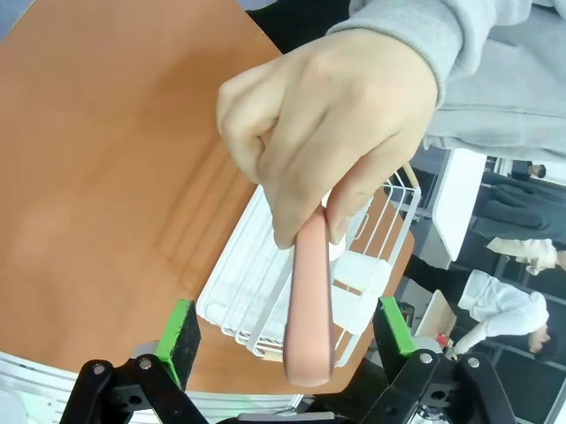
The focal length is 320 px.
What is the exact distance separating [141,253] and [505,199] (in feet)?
6.308

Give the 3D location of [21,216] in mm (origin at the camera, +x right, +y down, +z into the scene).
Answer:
(-302, 0, 286)

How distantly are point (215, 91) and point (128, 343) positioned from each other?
1.294ft

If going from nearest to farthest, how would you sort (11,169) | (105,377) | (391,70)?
(105,377), (391,70), (11,169)

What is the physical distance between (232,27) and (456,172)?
4.044 ft

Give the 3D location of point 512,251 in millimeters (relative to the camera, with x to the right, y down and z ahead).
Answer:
(1852, 276, 2108)

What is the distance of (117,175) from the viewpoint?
1.199 feet

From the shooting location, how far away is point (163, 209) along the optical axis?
0.422 meters

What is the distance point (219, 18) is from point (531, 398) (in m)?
4.671

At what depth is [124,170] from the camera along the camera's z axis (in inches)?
14.57

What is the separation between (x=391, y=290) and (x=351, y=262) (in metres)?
0.466

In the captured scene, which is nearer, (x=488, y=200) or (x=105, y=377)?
(x=105, y=377)

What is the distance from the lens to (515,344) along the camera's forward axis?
3150 mm

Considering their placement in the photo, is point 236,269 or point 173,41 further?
point 236,269

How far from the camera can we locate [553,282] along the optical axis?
317.8 centimetres

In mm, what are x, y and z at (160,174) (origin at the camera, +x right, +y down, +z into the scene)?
(-163, -57, 408)

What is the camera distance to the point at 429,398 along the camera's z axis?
0.290 feet

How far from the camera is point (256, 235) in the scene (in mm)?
551

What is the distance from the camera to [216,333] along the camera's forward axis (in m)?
0.537

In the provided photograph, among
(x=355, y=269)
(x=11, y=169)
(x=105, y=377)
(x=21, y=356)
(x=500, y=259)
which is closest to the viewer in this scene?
(x=105, y=377)

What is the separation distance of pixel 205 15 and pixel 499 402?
0.498 meters

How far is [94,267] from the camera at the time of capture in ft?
1.200
